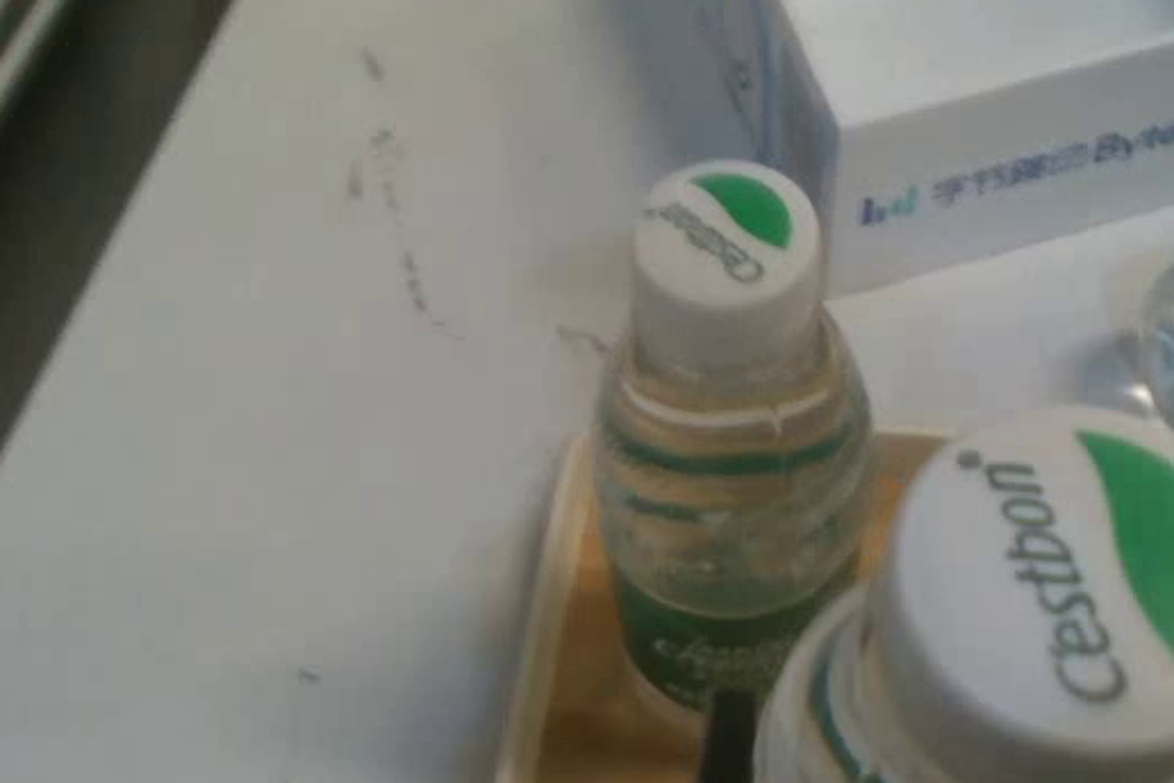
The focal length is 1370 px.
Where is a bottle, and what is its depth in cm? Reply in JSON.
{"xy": [736, 440], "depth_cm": 25.0}
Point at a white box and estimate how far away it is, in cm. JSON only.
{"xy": [956, 114], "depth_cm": 39.9}
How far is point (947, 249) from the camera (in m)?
0.45
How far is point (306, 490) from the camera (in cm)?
42.7
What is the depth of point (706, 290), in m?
0.22
